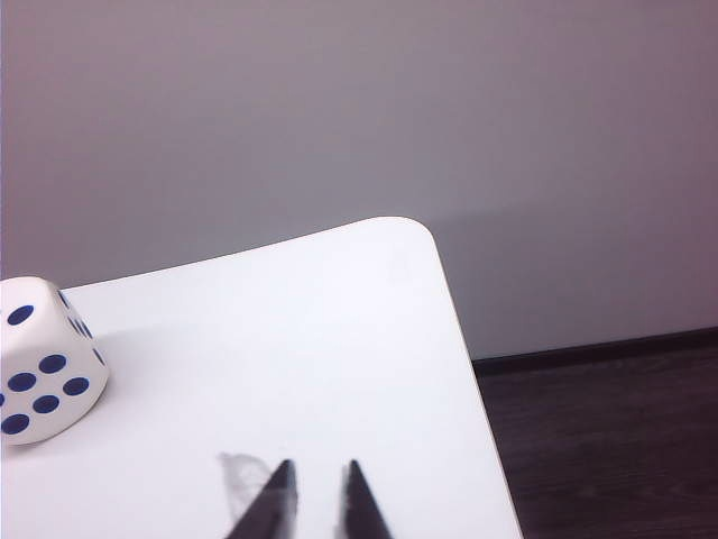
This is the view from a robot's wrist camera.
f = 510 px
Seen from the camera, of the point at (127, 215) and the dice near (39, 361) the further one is the point at (127, 215).
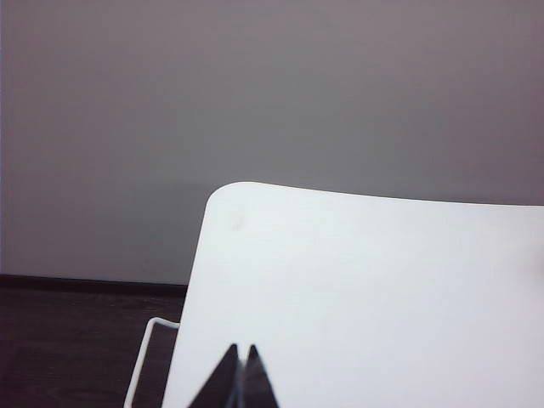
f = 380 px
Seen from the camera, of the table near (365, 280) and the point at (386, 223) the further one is the point at (386, 223).
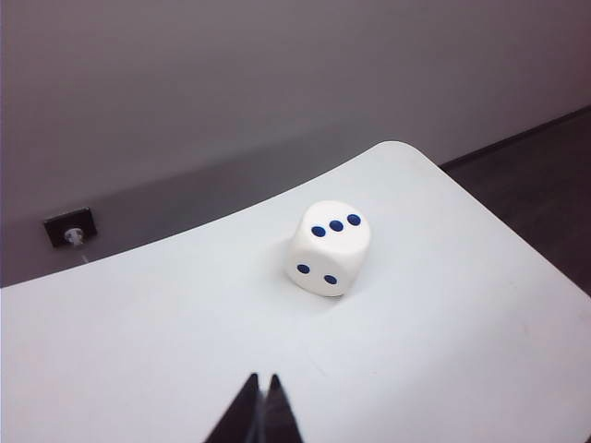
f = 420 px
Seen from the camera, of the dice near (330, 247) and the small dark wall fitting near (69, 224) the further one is the small dark wall fitting.
